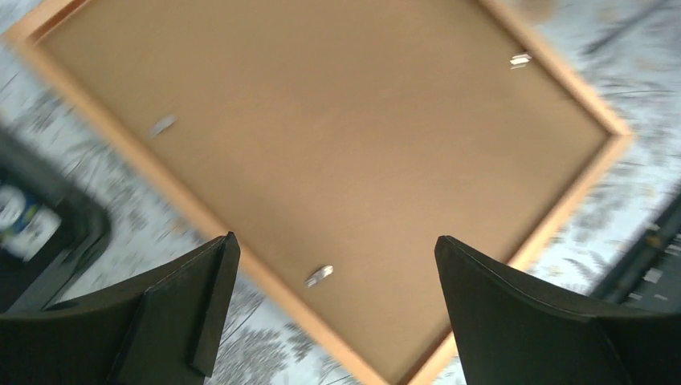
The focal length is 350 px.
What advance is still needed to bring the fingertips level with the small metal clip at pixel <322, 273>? about 5.4 cm
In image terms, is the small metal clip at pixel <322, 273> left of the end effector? yes
